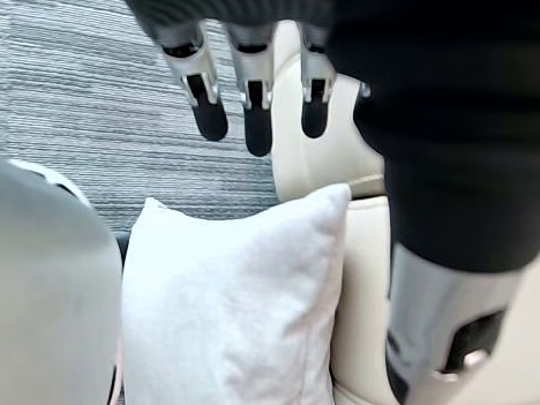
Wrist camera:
What is the depth value of the white cushion located at <235, 338>? -> The image puts the white cushion located at <235, 338> at a depth of 11.4 in.
Tell me the depth offset from the spot at <410, 194> to the spot at <267, 29>. -> Behind the spot at <410, 194>, at a greater camera distance, sits the spot at <267, 29>, by 1.9 in.
Which one is closer to the lens, the spot at <322, 255> or the spot at <469, 256>, in this image? -> Of the spot at <322, 255> and the spot at <469, 256>, the camera is closer to the spot at <469, 256>.
the depth at the spot at <419, 310>? -> The range from the camera to the spot at <419, 310> is 2.9 in.
Looking at this photo, what's the depth of the spot at <316, 282>? -> The camera is separated from the spot at <316, 282> by 11.0 in.
I want to know how far the spot at <249, 260> is from the camera. -> The spot at <249, 260> has a depth from the camera of 11.2 in.
Compute the norm of the vector from the white cushion located at <235, 338> to the spot at <419, 310>. -> The distance separating the white cushion located at <235, 338> and the spot at <419, 310> is roughly 9.5 in.
